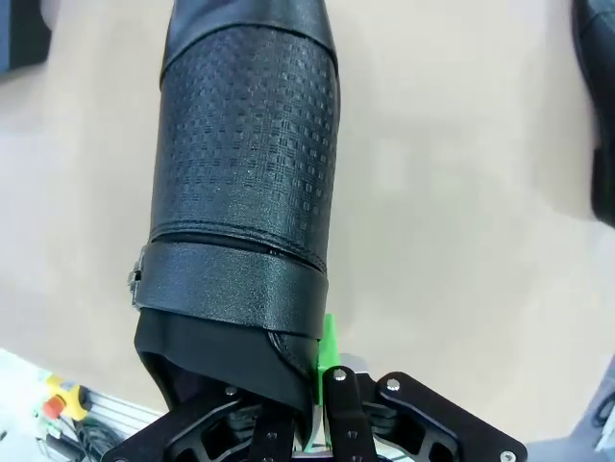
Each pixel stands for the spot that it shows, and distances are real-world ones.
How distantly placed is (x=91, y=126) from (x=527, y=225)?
0.435 m

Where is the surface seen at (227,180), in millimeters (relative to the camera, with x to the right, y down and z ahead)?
(-22, -16, 94)

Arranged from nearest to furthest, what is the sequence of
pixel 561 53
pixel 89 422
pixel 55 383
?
pixel 561 53 → pixel 55 383 → pixel 89 422

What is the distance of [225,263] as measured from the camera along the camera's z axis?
0.299ft

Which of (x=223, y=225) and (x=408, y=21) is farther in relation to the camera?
(x=408, y=21)

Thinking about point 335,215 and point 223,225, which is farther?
point 335,215

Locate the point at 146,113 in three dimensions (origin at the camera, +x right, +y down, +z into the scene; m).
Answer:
(-0.150, -0.116, 0.286)

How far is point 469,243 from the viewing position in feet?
0.942

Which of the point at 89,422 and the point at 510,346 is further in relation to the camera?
the point at 89,422

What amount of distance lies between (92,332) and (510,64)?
0.524m

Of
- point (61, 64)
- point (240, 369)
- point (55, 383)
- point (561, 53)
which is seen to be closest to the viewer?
point (240, 369)

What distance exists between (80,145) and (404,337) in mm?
379

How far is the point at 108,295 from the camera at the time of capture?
1.094 ft

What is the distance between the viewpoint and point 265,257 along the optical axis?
9.3 cm

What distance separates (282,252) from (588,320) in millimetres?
388

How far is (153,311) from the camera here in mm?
96

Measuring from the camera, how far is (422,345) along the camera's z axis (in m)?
0.313

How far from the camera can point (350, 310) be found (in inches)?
12.24

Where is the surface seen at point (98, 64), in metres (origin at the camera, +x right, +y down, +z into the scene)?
(-0.212, -0.176, 0.277)

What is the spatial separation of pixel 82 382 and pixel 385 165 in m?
0.460

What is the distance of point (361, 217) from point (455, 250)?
0.298 ft

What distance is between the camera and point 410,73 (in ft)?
0.850

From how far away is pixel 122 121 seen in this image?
289mm
